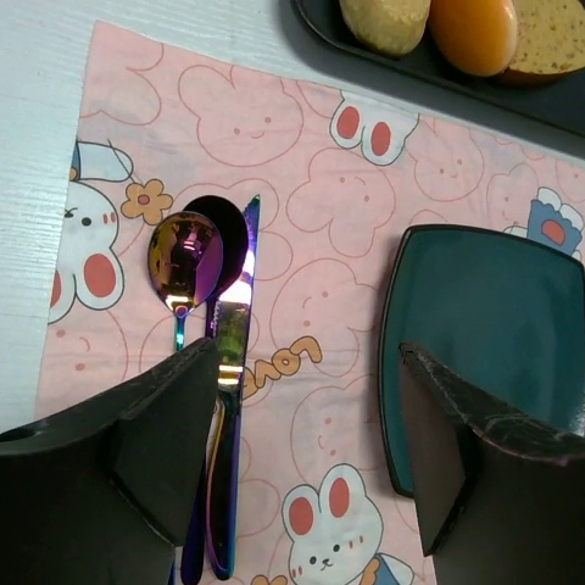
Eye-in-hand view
fingertip-to-spoon @ (184, 246) distance (cm) ... 12
the bread @ (388, 24) fingertip range (cm) ... 25
fingertips to the teal plate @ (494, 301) along approach axis (cm) ... 13
left or right from the gripper to the teal plate ... right
